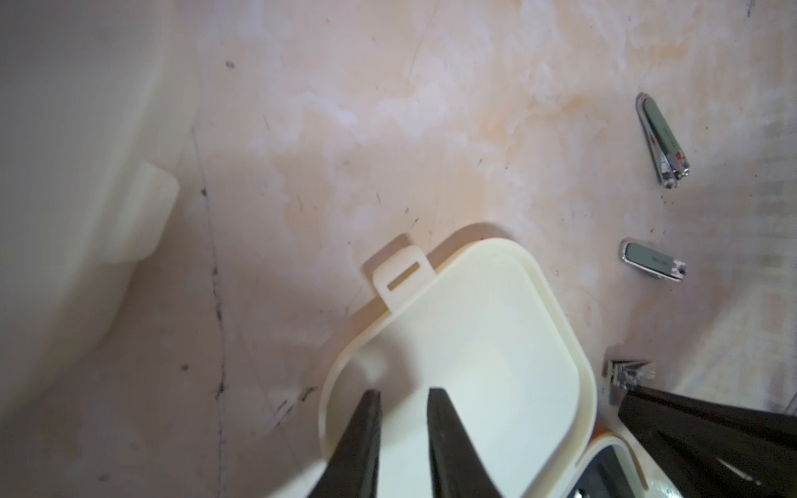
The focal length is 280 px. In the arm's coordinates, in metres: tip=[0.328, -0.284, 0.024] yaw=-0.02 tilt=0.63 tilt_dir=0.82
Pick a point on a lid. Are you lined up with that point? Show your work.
Lid: at (475, 345)
Spot straight below the gripper: (394, 396)
Error right in the image ~ 0.035 m
Error up in the image ~ 0.012 m
Image right, in the arm's axes = (cos(yaw), sin(yaw)) = (cos(-0.02), sin(-0.02)) = (1.000, -0.020)
Image up, in the arm's axes = (-sin(yaw), cos(yaw)) = (0.020, 1.000)
Move = error right * image right + error up * image up = 0.035 * (1.000, -0.020) + 0.012 * (0.020, 1.000) = (0.035, 0.011) m
New position = tip + move = (0.328, -0.284) + (0.035, 0.011) = (0.363, -0.273) m
Distance to move = sqrt(0.035**2 + 0.011**2) = 0.037 m
Lined up (within 0.02 m)? 0.037 >= 0.02, so no
